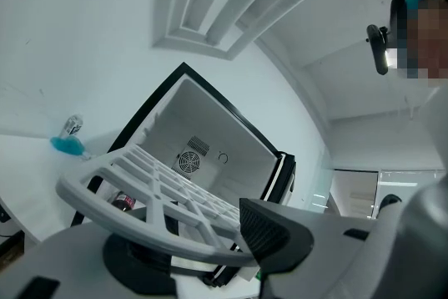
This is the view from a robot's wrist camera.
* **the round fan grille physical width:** 3in
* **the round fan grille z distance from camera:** 18in
